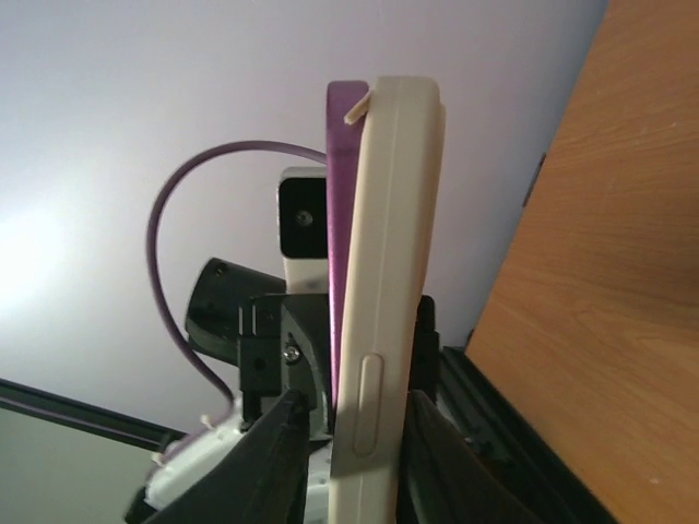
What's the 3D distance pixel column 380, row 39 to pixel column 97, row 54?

Straight-line distance, pixel column 380, row 39 to pixel column 97, row 54: 40.0cm.

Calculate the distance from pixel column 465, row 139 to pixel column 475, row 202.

The vector from pixel column 465, row 139 to pixel column 475, row 202 has a length of 9.8cm.

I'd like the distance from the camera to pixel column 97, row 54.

Seen from the camera, pixel column 97, row 54 lies at a depth of 58.8cm.

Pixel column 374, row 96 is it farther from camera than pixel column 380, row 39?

No.

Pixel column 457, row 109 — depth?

From where the picture was taken, pixel column 457, row 109 is about 64.8cm away.

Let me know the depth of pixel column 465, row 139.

The distance from the camera to pixel column 465, row 139 comes out to 65.5cm.

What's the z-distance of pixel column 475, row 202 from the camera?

Looking through the camera, pixel column 475, row 202 is about 67.0cm away.

